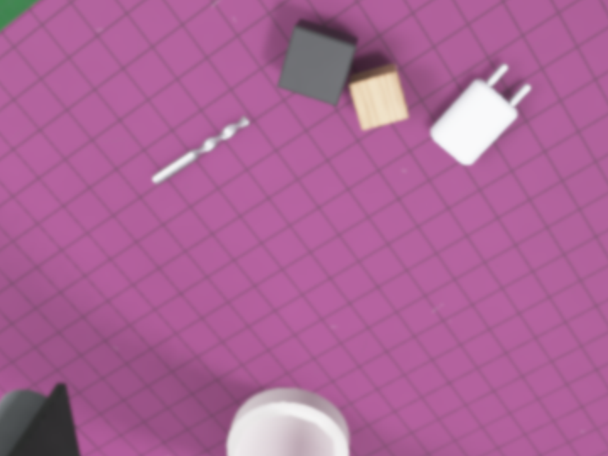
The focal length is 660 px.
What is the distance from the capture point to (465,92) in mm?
392

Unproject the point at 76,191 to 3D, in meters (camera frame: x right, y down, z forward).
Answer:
(-0.150, -0.025, 0.456)

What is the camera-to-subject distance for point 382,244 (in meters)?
0.448

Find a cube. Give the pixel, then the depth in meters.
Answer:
[379,97], 0.379 meters

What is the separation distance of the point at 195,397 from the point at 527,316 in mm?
254

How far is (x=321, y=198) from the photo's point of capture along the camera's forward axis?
17.28 inches

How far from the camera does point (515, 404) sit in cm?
49.0

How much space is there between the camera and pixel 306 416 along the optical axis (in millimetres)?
488

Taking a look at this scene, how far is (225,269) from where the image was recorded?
1.537ft

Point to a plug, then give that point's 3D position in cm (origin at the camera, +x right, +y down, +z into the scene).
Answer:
(477, 119), at (10.4, -6.6, 38.8)

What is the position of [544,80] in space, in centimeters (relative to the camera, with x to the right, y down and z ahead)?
(14.8, -9.1, 39.1)

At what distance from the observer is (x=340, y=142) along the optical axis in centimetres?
42.2

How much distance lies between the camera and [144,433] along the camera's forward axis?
535 millimetres
